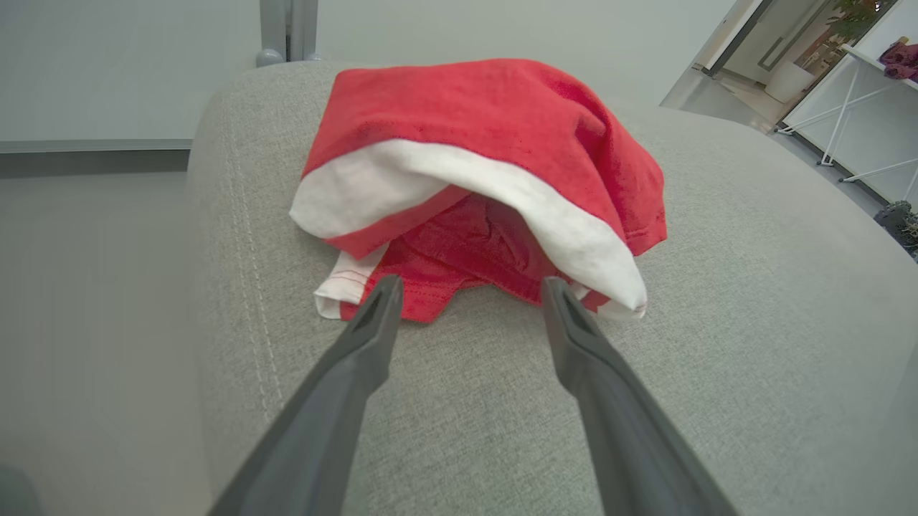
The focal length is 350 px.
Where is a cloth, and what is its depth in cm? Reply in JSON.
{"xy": [483, 181], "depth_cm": 12.7}
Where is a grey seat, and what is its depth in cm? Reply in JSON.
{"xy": [766, 350], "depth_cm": 23.9}
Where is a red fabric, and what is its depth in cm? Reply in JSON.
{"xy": [505, 108], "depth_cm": 14.4}
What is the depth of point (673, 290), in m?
0.25
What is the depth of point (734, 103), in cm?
319.3
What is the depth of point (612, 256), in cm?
14.9
